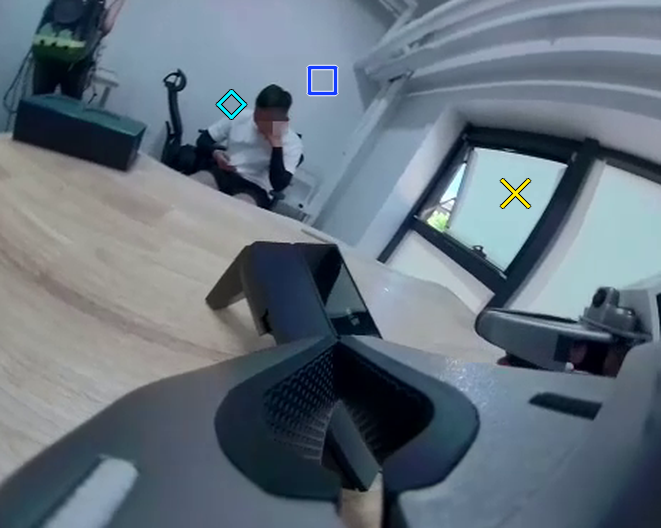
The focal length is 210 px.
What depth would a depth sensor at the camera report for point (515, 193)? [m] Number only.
1.05

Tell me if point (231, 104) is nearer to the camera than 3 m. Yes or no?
yes

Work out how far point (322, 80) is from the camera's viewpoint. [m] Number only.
1.74

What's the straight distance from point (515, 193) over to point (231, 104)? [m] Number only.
2.52

